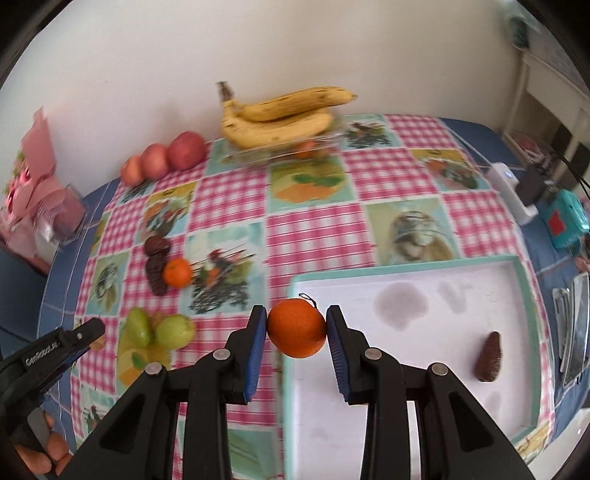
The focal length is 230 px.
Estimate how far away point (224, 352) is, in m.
0.07
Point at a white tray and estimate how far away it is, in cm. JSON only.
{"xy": [437, 338], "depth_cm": 19.0}
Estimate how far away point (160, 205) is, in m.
0.35
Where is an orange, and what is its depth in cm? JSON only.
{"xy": [296, 328], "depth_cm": 11.5}
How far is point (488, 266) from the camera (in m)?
0.20
